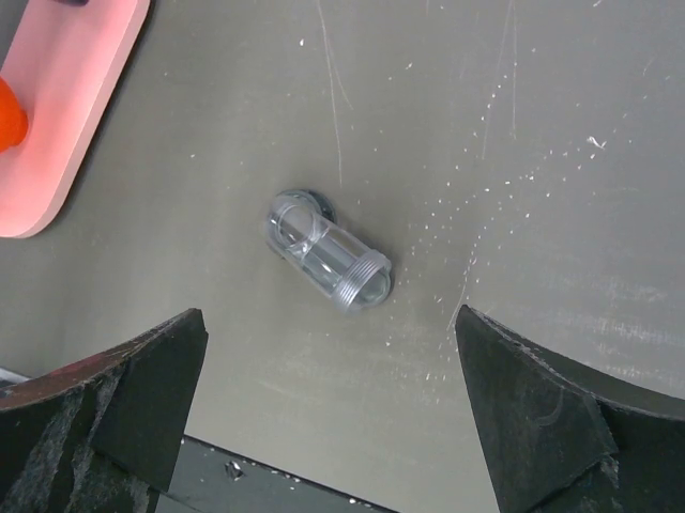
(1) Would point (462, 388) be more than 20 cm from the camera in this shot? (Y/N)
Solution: Y
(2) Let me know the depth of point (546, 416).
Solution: 8.7 cm
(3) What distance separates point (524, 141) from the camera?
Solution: 32.4 cm
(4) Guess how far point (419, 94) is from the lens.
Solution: 35.7 cm
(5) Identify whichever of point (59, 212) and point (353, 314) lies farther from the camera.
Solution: point (59, 212)
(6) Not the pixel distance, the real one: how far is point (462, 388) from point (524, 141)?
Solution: 19.9 cm
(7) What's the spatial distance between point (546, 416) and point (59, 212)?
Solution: 58.6 cm
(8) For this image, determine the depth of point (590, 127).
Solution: 30.8 cm
